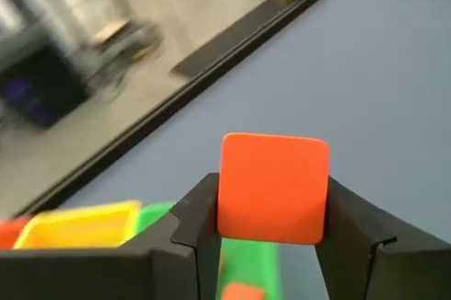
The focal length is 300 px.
<question>Is the red block seen at (273, 186)'s width under 0.07 meters?</question>
<answer>Yes.</answer>
<question>What distance separates the red block seen at (273, 186) from the camera in m? Just the number.</question>
<answer>0.084</answer>
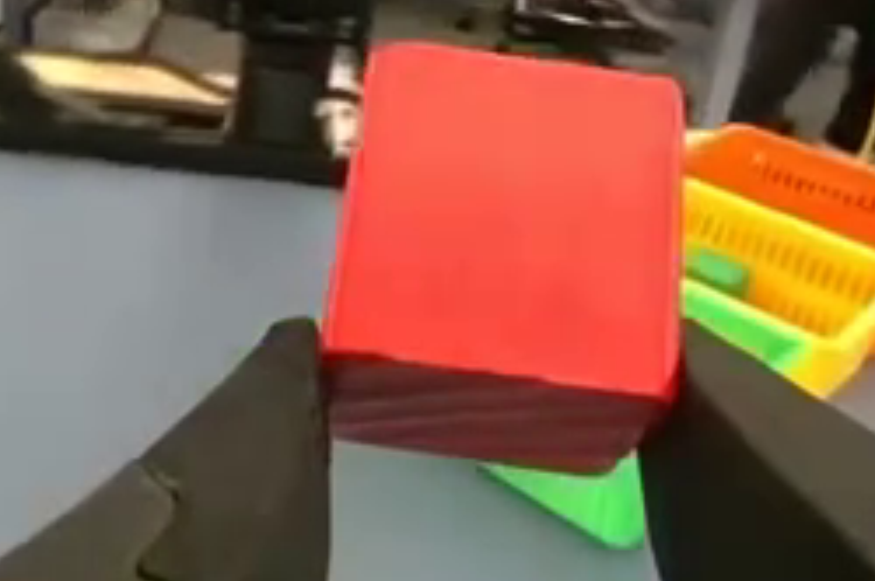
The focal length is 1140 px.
<question>Is the red cube seen at (509, 250)'s width under 0.045 meters?</question>
<answer>Yes.</answer>
<question>What distance separates the red cube seen at (509, 250) from the camera in m? Just the number.</question>
<answer>0.097</answer>
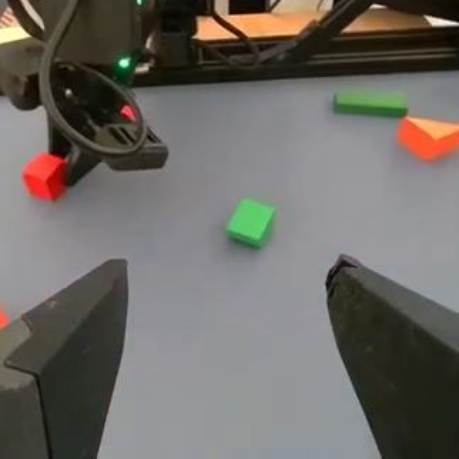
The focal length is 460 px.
<question>Is the green cube seen at (251, 221)'s width under 0.024 meters?</question>
<answer>No.</answer>
<question>What distance separates the red wedge seen at (432, 137) from the camera in m? Just the number.</question>
<answer>0.436</answer>
